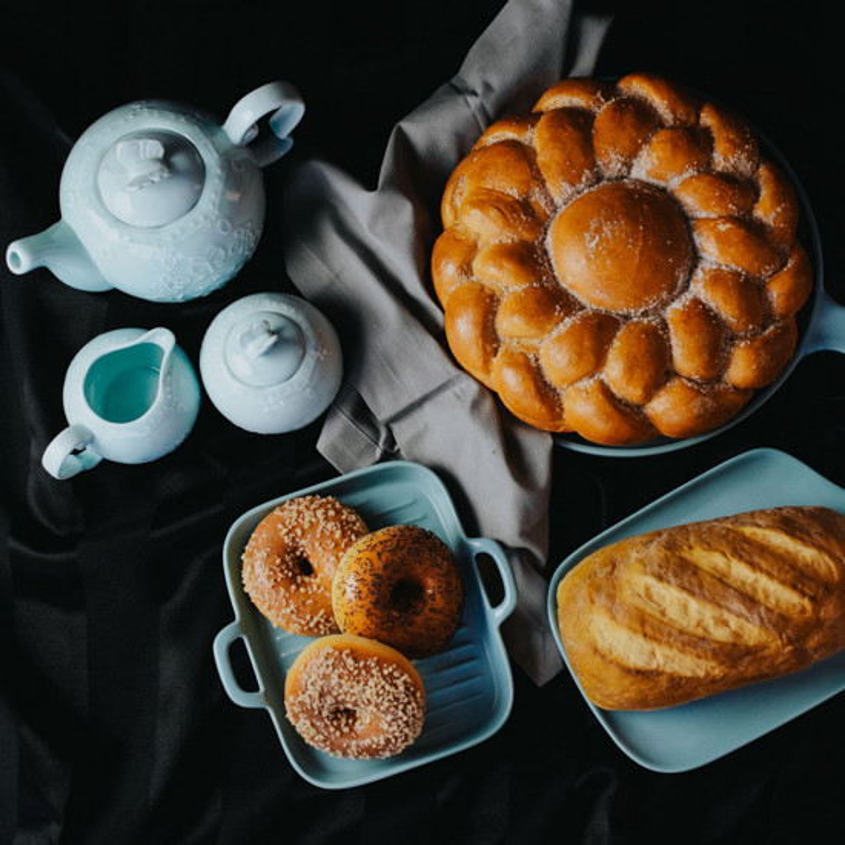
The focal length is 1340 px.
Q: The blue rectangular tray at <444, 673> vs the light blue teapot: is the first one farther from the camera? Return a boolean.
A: true
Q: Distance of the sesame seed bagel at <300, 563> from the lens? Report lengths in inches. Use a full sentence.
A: The sesame seed bagel at <300, 563> has a depth from the camera of 41.3in.
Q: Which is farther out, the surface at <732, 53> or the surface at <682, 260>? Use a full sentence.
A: Between the surface at <682, 260> and the surface at <732, 53>, the one that lies farther from the camera is the surface at <732, 53>.
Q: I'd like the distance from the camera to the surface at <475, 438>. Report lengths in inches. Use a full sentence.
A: Relative to the camera, the surface at <475, 438> sits at a depth of 40.9in.
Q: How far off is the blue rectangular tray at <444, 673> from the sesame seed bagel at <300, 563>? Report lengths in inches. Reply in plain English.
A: Straight-line distance, the sesame seed bagel at <300, 563> to the blue rectangular tray at <444, 673>: 5.9in.
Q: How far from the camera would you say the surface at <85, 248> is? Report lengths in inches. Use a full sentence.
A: The estimated depth of the surface at <85, 248> from the camera is 38.2in.
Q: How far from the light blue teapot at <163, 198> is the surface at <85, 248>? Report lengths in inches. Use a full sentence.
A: Measured in 3D, the distance from the surface at <85, 248> to the light blue teapot at <163, 198> is 3.1in.
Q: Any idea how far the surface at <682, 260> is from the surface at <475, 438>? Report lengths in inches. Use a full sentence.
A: Between the surface at <682, 260> and the surface at <475, 438>, the distance is 8.2in.
